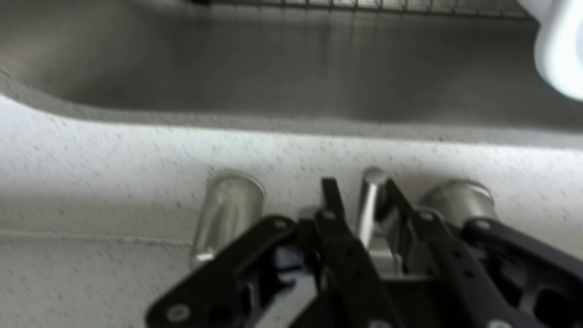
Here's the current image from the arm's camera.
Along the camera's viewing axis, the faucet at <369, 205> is 0.153 meters out.
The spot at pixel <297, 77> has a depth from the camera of 0.282 meters.
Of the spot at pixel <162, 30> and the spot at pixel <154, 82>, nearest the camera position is the spot at pixel <154, 82>.
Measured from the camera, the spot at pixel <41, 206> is 0.279 meters away.
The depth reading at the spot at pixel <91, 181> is 0.257 meters.
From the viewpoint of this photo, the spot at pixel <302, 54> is 0.312 meters away.
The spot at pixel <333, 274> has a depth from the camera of 0.088 meters.
